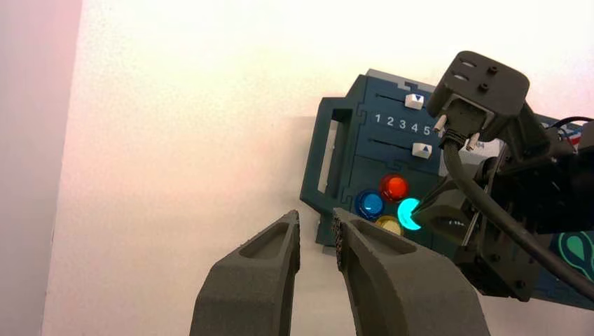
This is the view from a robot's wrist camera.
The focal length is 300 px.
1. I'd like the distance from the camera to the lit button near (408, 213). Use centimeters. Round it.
32 centimeters.
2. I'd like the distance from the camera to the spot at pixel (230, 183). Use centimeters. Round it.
39 centimeters.
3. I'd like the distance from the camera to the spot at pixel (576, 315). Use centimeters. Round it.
42 centimeters.
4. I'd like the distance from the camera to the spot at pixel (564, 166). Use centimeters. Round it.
18 centimeters.
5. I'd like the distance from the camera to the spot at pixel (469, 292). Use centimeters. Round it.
7 centimeters.
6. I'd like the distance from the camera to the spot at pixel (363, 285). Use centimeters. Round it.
11 centimeters.
